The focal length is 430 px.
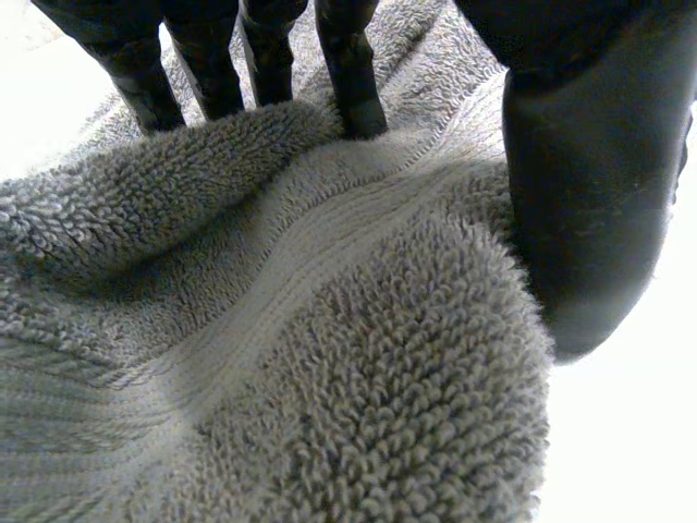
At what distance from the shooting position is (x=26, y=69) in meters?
0.517

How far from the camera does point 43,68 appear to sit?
507 millimetres
